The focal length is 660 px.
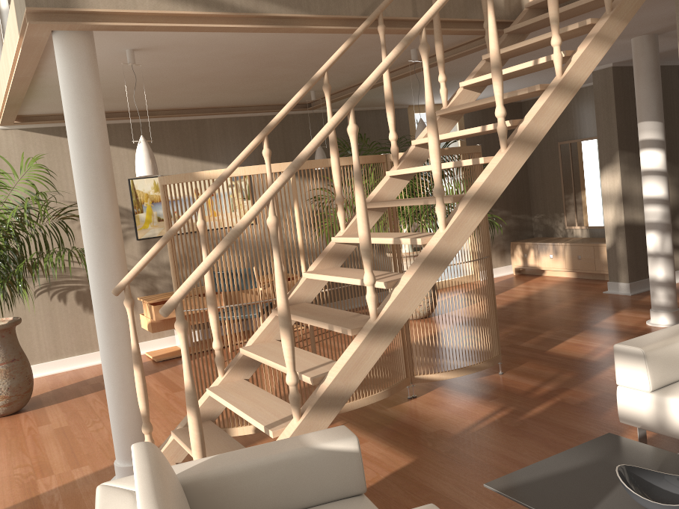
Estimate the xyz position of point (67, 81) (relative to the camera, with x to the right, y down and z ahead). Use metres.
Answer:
(-1.38, -0.88, 3.36)

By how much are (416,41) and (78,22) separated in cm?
255

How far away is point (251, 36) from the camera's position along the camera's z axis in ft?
13.8

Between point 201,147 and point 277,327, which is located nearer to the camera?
point 277,327

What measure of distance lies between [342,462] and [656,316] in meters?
4.25

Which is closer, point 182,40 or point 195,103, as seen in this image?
point 182,40

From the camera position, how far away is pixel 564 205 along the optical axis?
893 cm

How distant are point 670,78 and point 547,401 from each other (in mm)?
4801

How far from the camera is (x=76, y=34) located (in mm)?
3344

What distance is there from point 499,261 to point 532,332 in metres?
3.45

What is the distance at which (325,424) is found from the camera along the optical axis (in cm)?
275

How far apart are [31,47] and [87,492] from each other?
7.91 ft

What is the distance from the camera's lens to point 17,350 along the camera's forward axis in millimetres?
5192

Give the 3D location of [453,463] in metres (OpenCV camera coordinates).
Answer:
(0.58, 1.07, 3.39)

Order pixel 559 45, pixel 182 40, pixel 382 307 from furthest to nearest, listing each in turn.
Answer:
pixel 182 40
pixel 559 45
pixel 382 307

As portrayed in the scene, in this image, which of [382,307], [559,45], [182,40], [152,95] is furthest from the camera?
[152,95]

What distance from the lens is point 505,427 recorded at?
149 inches

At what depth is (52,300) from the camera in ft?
21.1

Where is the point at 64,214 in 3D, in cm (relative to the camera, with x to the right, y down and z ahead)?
(-243, -36, 585)

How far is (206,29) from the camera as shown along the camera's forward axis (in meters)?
3.60

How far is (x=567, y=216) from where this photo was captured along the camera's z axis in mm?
8923

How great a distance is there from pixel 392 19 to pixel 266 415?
2.58 metres
